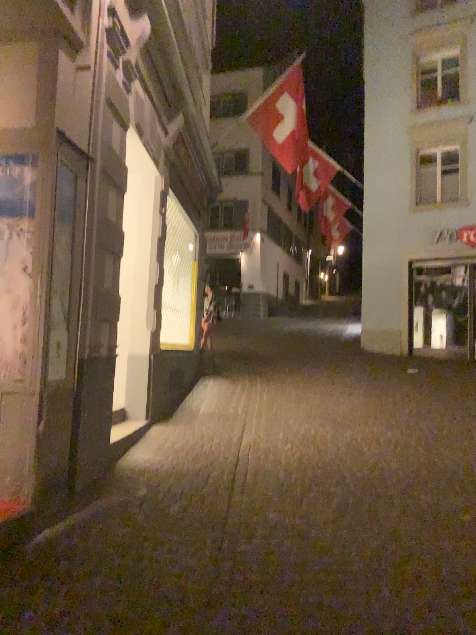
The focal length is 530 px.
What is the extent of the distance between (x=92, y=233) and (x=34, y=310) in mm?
815

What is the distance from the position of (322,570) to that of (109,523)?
137 cm

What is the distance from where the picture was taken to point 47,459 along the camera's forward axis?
3.30 m

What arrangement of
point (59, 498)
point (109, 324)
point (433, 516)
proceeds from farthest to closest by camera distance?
1. point (109, 324)
2. point (433, 516)
3. point (59, 498)

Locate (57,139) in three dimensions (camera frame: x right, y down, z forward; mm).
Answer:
(-1153, -1100, 3387)

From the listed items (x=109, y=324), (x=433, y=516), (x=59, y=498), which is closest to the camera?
(x=59, y=498)

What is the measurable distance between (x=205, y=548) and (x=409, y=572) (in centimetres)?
117

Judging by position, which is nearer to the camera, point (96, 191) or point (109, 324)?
point (96, 191)

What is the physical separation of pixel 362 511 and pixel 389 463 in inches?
45.3

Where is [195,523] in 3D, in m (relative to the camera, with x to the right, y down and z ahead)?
(-0.27, 1.41, 3.51)

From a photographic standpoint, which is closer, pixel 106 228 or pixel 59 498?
pixel 59 498

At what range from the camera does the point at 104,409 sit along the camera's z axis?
13.9 feet

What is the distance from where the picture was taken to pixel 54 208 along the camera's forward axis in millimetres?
3369

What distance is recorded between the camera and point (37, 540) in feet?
10.0

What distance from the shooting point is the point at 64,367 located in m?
3.54

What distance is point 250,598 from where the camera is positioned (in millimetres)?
2664

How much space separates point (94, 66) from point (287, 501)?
3.48 meters

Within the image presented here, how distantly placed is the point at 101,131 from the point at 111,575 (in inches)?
118

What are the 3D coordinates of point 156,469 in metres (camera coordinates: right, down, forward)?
(-0.69, 1.34, 4.48)

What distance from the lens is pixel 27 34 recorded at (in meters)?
3.33

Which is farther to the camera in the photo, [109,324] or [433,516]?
[109,324]

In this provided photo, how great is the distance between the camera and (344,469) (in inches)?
186

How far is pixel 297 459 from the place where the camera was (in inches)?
194
